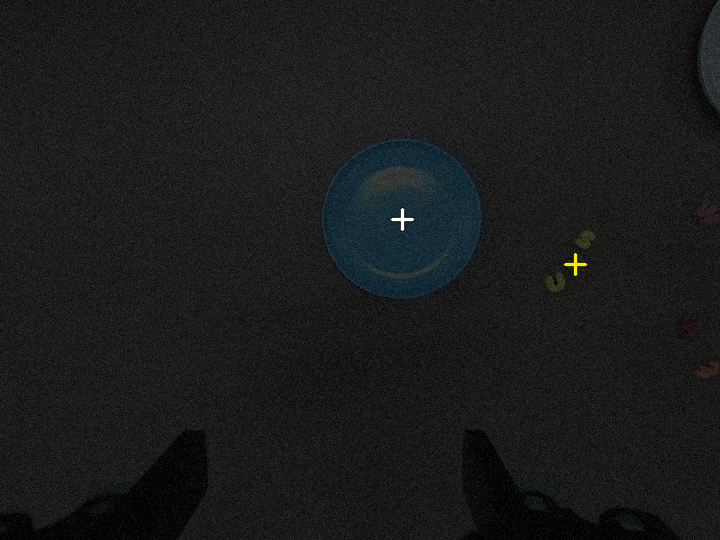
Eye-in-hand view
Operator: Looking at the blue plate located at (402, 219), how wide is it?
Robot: Around 19.9 cm, I'd say.
